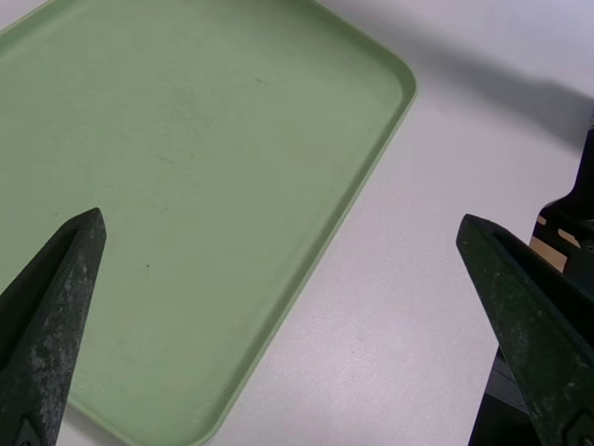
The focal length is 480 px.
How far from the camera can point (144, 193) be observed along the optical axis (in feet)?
0.997

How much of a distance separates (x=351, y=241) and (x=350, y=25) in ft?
0.697

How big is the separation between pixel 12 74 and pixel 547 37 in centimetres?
53.5

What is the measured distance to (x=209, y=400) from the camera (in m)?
0.258

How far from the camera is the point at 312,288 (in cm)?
31.5

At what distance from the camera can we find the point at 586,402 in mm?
82

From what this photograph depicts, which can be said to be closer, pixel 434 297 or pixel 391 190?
pixel 434 297

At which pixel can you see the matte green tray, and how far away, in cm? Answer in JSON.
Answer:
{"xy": [145, 120], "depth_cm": 33.0}

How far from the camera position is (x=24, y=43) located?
1.069 ft

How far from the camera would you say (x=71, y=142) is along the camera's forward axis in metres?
0.303

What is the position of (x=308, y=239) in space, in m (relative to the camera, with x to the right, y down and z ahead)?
(0.007, 0.012, 0.329)

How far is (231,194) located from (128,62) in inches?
5.18

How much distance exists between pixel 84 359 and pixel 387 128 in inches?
11.41

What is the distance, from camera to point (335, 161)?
36.9 cm

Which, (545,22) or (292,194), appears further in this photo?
(545,22)

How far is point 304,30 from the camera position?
0.429m

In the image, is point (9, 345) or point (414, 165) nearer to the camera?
point (9, 345)

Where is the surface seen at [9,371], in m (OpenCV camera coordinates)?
(-0.044, 0.023, 0.068)
